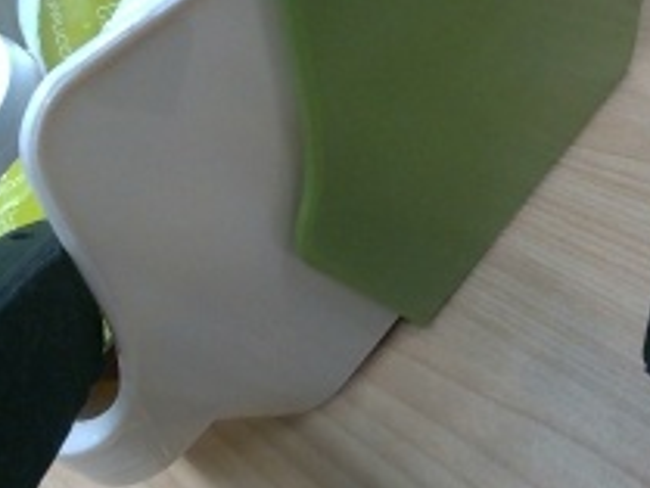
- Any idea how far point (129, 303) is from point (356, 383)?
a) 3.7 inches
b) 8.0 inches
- a
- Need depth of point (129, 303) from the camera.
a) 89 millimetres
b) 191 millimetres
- a
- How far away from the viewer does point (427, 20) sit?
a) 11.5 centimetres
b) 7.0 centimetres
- a
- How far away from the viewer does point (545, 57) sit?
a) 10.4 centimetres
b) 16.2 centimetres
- b
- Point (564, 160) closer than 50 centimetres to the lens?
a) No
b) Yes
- b
